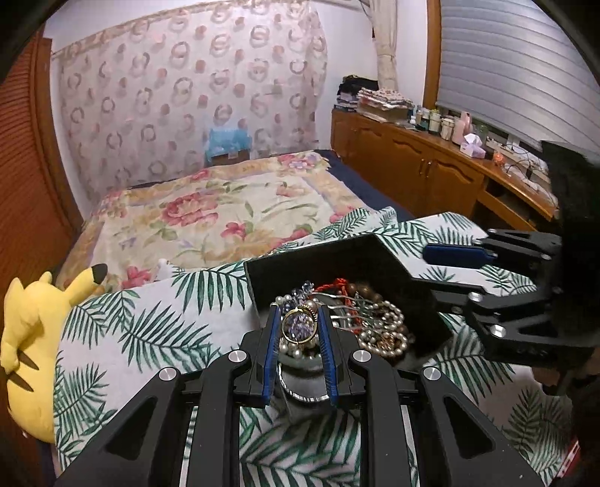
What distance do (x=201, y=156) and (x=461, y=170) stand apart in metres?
1.887

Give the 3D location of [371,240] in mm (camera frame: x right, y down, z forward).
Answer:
(69, -14, 215)

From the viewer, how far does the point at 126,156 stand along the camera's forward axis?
1359 mm

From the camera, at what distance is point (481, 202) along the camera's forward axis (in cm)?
90.3

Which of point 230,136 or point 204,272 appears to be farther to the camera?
point 230,136

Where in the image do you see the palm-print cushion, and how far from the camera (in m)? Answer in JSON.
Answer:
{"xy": [150, 330], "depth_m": 0.191}

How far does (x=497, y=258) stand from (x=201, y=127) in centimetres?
199.0

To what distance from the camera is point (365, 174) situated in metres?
1.767

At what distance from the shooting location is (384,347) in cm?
17.4

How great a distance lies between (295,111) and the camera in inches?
67.83

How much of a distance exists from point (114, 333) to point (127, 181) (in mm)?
1949

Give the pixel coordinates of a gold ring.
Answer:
(296, 326)

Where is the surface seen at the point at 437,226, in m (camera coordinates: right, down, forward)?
(0.228, -0.047, 0.331)

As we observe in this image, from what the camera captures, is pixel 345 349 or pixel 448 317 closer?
pixel 345 349

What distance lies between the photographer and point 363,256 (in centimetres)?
22.3

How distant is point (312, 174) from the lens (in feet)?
3.812

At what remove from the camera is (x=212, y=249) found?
0.691m

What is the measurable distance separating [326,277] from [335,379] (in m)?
0.152

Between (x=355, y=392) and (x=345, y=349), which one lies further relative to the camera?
(x=345, y=349)
